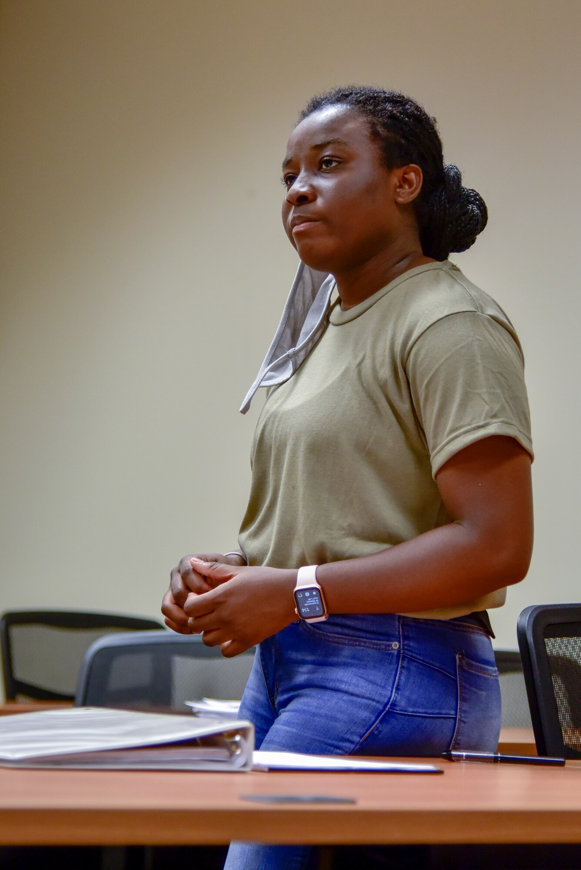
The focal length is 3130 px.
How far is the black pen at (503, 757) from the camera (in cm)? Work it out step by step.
Opposite edges: (442, 754), (565, 760)
Actual size across the line of sight ≈ 13.3 cm
Size in pixels = √((565 - 442)² + (760 - 754)²) = 123 px
Distance from the camera = focal length × actual size / size in pixels = 3130 × 13.3 / 123 = 338.4 cm
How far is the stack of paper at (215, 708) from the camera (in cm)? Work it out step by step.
Opposite edges: (185, 703), (239, 707)
Actual size across the line of sight ≈ 6.4 cm
Size in pixels = √((239 - 185)² + (707 - 703)²) = 54 px
Distance from the camera = focal length × actual size / size in pixels = 3130 × 6.4 / 54 = 371.0 cm
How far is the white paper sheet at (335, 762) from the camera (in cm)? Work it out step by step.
Opposite edges: (252, 760), (439, 768)
Actual size across the line of sight ≈ 19.2 cm
Size in pixels = √((439 - 252)² + (768 - 760)²) = 187 px
Distance from the camera = focal length × actual size / size in pixels = 3130 × 19.2 / 187 = 321.4 cm
